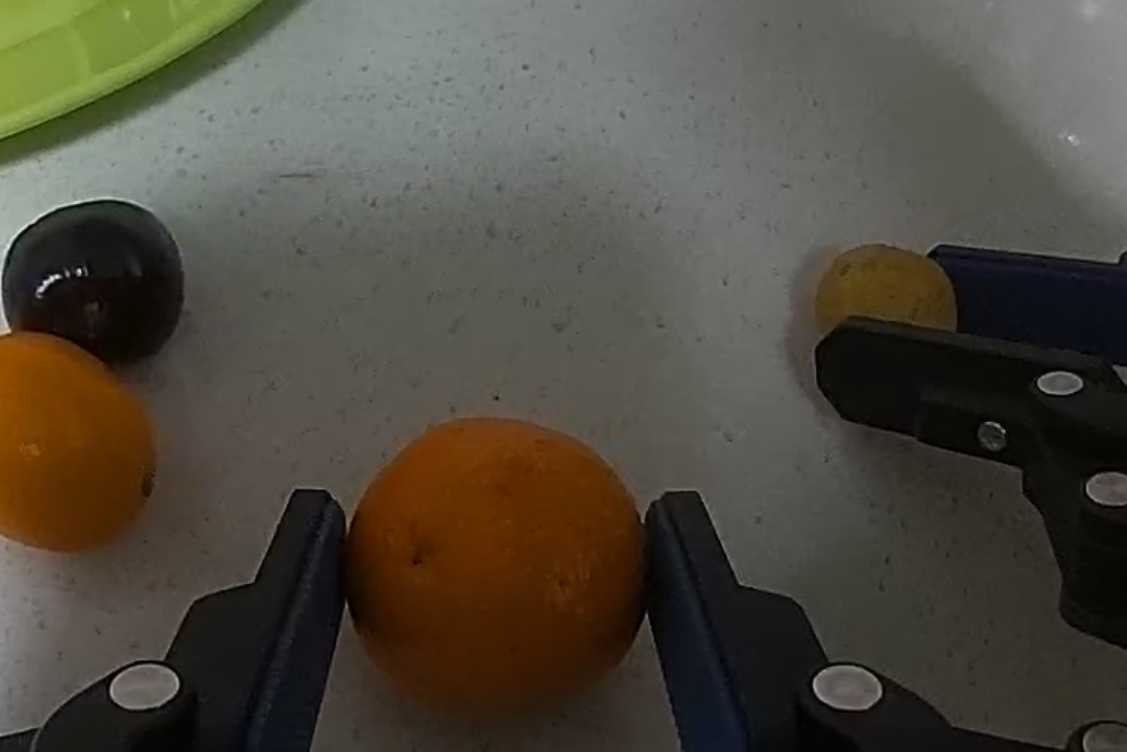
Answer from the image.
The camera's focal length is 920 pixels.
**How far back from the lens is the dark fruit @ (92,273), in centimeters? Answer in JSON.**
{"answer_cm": 13}

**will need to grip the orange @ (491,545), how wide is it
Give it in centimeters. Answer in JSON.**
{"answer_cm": 4}

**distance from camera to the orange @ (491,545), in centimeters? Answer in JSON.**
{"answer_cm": 10}

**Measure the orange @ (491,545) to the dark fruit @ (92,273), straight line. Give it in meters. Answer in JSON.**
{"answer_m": 0.08}

